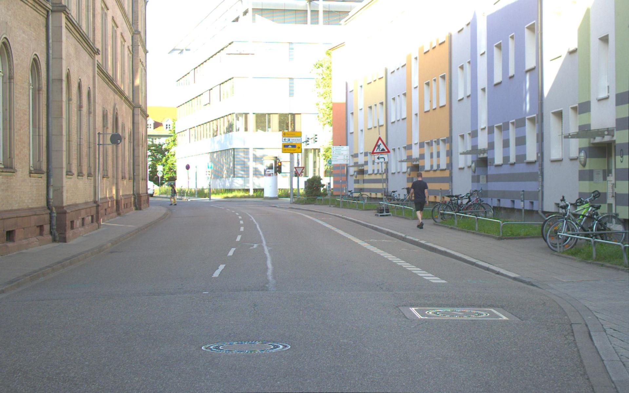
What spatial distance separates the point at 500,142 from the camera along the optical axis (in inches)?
1545

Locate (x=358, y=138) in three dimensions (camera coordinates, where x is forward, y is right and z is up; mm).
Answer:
(75272, 3115, 3616)

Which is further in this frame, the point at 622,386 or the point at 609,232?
the point at 609,232

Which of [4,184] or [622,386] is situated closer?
[622,386]

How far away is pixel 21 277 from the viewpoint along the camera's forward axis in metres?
18.2

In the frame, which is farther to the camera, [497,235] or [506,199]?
[506,199]

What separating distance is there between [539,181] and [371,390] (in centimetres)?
2656

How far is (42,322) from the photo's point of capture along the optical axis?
1206cm

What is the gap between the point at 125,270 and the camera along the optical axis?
20179 mm

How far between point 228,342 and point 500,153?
30.1m

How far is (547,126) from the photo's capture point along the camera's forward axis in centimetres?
3263

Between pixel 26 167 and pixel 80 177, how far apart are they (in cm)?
581

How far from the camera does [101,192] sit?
120ft

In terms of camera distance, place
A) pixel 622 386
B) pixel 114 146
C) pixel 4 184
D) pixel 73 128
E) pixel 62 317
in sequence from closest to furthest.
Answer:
pixel 622 386
pixel 62 317
pixel 4 184
pixel 73 128
pixel 114 146

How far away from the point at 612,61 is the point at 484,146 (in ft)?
51.5

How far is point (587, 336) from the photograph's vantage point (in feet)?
37.2

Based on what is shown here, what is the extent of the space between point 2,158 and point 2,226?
1441mm

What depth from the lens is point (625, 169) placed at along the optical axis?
88.4ft

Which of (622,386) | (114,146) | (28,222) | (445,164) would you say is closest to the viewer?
(622,386)

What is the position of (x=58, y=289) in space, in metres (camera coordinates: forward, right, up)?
(17.18, -3.88, -1.47)

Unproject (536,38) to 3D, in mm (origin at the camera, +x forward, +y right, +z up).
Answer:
(33997, 6793, 4622)

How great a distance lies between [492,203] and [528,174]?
303 cm

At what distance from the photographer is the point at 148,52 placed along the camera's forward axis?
6422 cm
